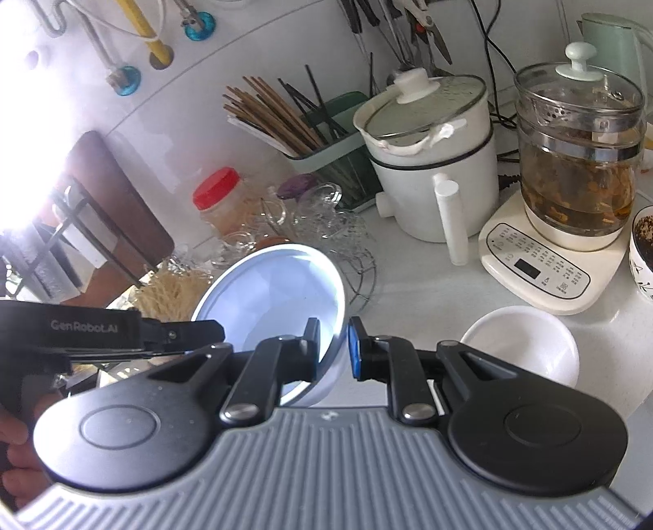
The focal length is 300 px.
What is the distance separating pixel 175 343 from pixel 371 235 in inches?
14.09

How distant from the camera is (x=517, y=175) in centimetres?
38.1

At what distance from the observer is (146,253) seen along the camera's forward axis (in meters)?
0.49

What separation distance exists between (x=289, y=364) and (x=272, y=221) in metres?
0.29

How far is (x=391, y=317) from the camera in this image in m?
0.35

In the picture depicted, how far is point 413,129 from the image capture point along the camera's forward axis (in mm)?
286

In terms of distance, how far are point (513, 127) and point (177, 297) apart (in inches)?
27.12

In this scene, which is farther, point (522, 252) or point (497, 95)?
point (497, 95)

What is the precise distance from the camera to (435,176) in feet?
1.01

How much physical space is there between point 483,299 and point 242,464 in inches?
13.16

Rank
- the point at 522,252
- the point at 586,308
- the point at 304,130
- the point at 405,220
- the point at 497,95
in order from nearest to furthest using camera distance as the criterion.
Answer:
the point at 586,308
the point at 522,252
the point at 405,220
the point at 304,130
the point at 497,95

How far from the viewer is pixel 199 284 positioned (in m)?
0.41

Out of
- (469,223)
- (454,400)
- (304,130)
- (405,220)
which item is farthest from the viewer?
(304,130)

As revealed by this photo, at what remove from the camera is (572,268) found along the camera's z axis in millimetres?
246

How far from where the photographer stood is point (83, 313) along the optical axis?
0.10 metres

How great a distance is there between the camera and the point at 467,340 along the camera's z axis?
25.0 centimetres

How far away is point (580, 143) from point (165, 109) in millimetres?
577

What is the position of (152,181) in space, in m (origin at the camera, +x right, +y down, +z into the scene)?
(-0.336, -0.130, 0.489)

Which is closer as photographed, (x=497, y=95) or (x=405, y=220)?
(x=405, y=220)

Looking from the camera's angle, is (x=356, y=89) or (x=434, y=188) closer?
(x=434, y=188)

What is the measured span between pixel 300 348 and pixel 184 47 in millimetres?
510

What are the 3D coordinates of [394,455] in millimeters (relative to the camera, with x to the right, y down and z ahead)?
(11, 36, 43)

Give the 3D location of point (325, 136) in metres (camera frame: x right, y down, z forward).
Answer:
(-0.009, -0.181, 0.460)
